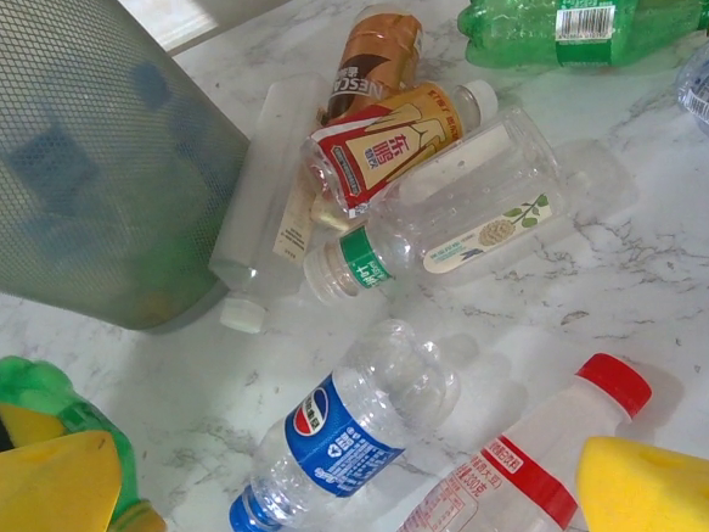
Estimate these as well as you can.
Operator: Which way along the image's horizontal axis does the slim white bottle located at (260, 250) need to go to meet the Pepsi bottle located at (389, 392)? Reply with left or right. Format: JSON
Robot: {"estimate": "right"}
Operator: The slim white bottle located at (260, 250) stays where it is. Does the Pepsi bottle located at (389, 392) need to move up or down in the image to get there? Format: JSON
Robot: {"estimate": "up"}
